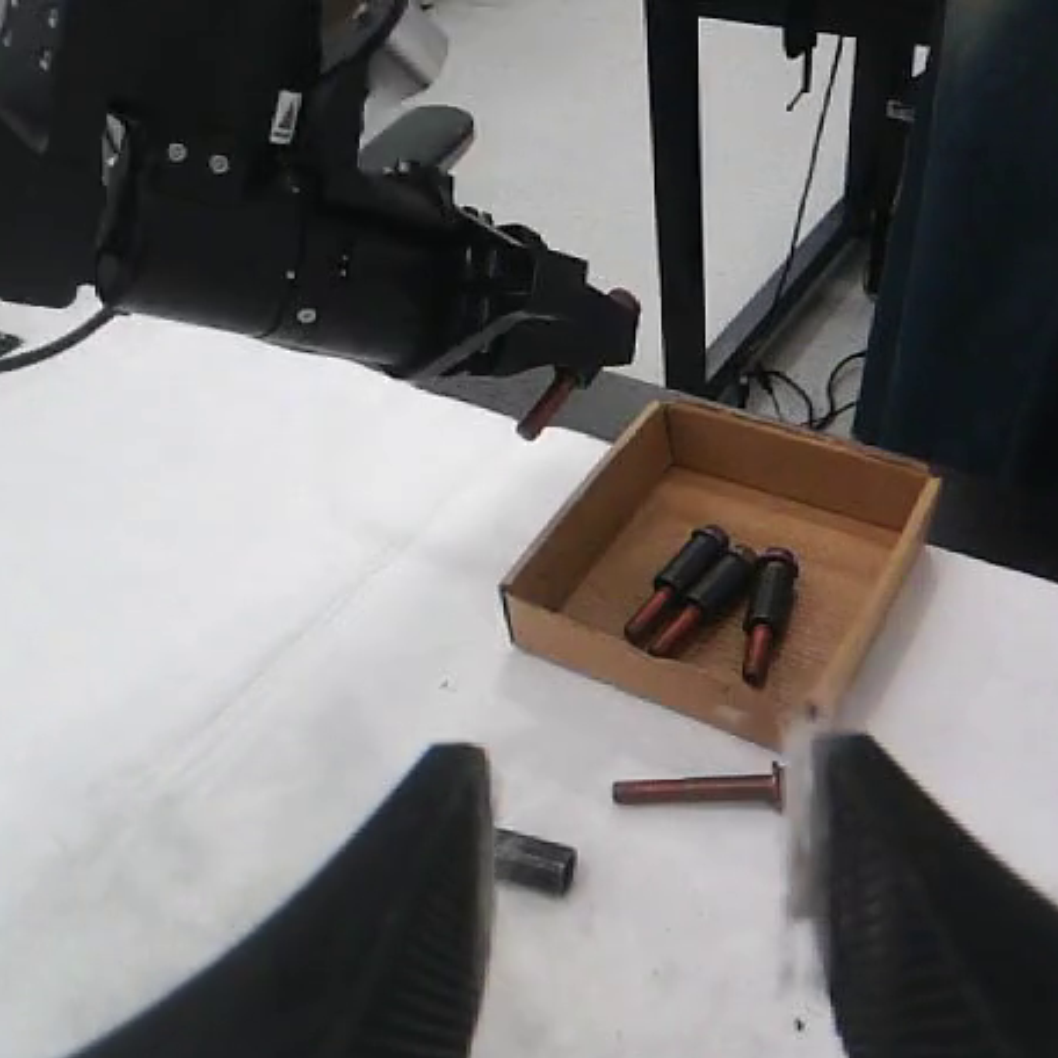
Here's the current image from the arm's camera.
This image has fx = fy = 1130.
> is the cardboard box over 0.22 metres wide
no
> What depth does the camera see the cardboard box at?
roughly 0.609 metres
